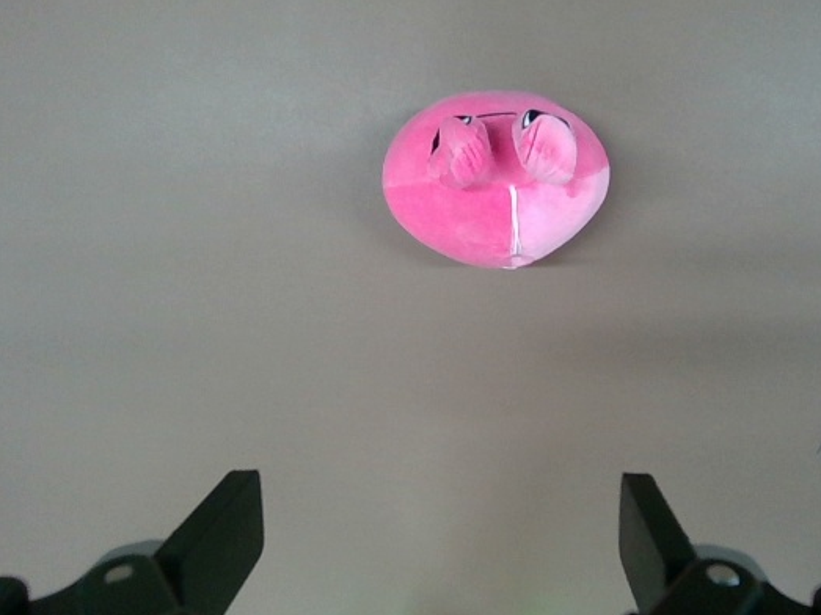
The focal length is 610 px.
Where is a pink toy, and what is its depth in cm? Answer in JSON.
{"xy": [496, 178], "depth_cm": 44.9}
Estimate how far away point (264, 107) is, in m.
0.59
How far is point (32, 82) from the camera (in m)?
0.60
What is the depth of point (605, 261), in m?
0.60
